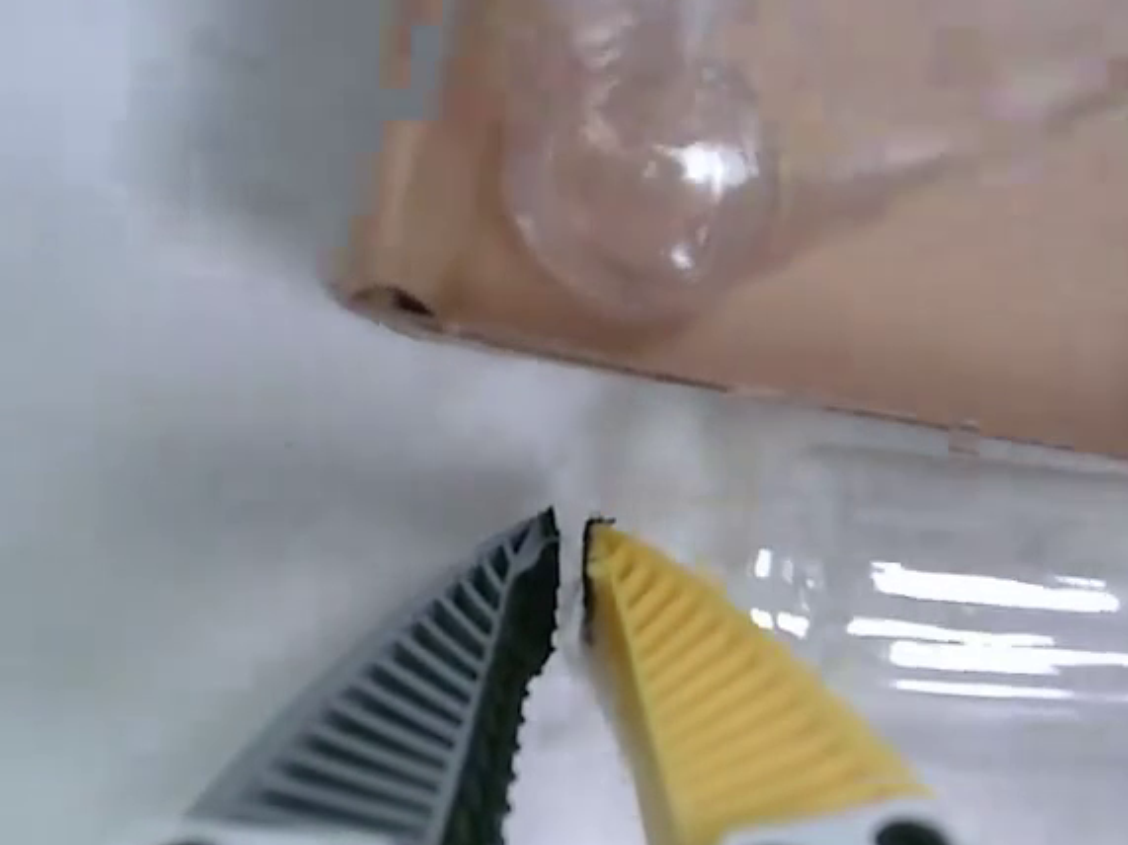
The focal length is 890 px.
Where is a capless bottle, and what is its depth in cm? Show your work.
Pixel: (988, 603)
Opposite edges: (984, 752), (1004, 461)
Apparent size = √((1004 − 984)² + (752 − 461)²) = 292 px
Physical size ≈ 5.1 cm
Distance from the camera = focal length × physical size / apparent size = 890 × 5.1 / 292 = 15.5 cm
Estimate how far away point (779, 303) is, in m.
0.160
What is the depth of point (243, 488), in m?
0.140
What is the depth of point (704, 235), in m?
0.154
